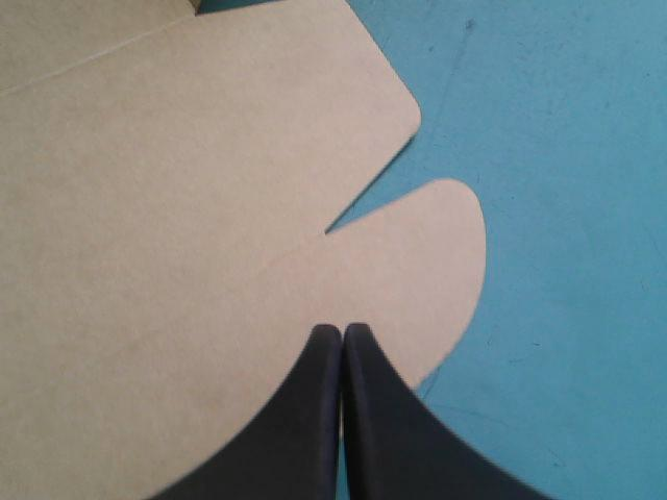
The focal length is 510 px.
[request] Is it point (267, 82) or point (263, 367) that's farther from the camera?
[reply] point (267, 82)
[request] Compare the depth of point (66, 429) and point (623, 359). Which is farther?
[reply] point (623, 359)
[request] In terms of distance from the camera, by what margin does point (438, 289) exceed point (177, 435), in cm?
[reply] ~4.4 centimeters
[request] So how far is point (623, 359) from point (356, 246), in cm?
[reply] ~17.1 centimeters
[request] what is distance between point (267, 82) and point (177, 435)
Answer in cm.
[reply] ~22.2 centimeters
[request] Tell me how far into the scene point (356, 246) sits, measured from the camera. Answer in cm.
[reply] ~31.6 centimeters
